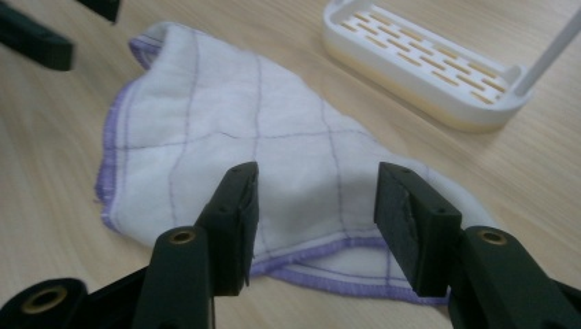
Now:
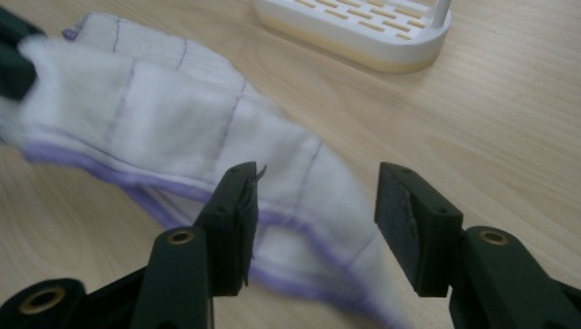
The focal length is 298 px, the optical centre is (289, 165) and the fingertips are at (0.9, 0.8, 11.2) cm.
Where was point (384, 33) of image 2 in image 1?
[458, 89]
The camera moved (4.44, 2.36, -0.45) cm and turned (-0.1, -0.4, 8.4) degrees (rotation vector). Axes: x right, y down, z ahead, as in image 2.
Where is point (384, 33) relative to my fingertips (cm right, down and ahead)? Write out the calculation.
Same point in image 1: (458, 89)
Lens distortion: small
With the camera's turn undone = (458, 89) rotated by (0.1, 0.4, -8.4) degrees = (448, 64)
Parallax in x = 448 - 384 = 64 px
Pixels from centre = 448 - 289 = 159 px
Depth = (focal length * move right - pixels from centre * move ahead) / parallax = (298 * 4.44 - 159 * (-0.45)) / 64 = (1323.12 - (-71.55)) / 64 = 1394.67 / 64 = 21.8 cm
Right of the camera = (x - centre x) * depth / focal length = (384 - 289) * 21.8 / 298 = 6.9 cm
Down from the camera = (y - centre y) * depth / focal length = (33 - 165) * 21.8 / 298 = -9.7 cm
Offset = (right, down, depth) - fingertips = (6.9, -9.7, 21.8) - (0.9, 0.8, 11.2) = (6.0, -10.5, 10.6) cm
Between the fingers? no
